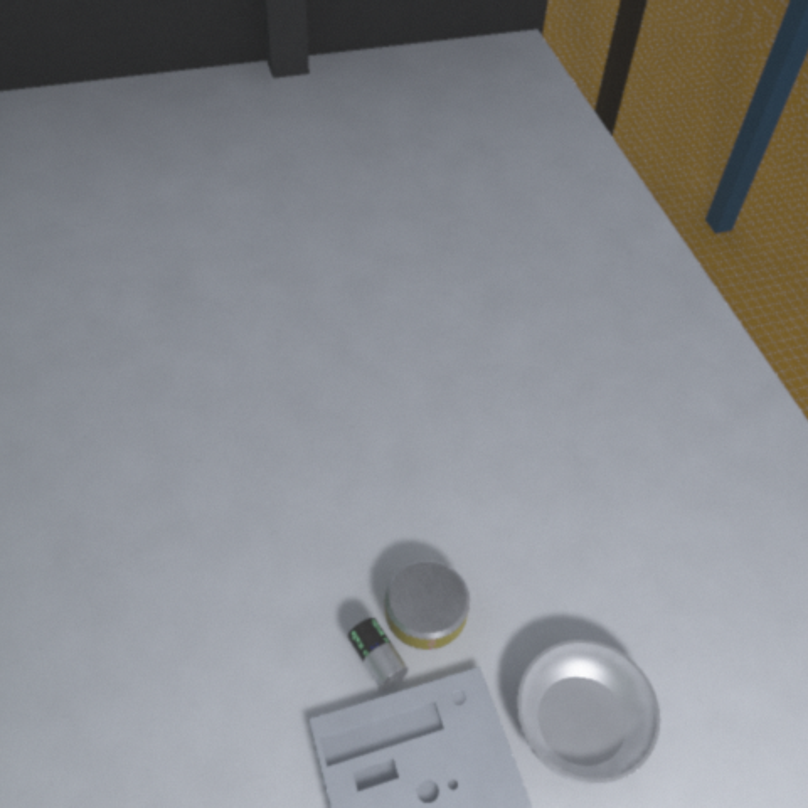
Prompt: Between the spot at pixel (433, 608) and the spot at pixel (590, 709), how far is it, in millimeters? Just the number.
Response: 178

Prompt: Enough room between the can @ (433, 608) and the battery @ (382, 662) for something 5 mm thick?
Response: Yes

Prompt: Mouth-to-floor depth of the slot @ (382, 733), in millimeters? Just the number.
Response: 9

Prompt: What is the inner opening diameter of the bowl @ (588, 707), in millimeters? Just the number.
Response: 126

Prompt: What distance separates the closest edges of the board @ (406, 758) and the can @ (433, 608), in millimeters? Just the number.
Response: 32

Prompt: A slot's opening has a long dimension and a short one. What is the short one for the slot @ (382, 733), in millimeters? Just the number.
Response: 27

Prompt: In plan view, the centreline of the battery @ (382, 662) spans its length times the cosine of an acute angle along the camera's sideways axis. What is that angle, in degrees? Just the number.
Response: 57

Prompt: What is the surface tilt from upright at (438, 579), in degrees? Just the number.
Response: 90

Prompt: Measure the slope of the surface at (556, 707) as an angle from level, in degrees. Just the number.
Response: 0

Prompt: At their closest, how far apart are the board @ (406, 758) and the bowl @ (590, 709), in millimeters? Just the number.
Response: 17

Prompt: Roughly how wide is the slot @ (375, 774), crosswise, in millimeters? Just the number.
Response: 18

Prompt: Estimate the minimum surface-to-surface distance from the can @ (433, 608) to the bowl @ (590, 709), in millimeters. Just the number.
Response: 77

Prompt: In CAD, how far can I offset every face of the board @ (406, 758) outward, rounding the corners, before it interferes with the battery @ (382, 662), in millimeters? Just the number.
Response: 7

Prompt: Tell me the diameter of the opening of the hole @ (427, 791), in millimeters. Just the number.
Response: 20

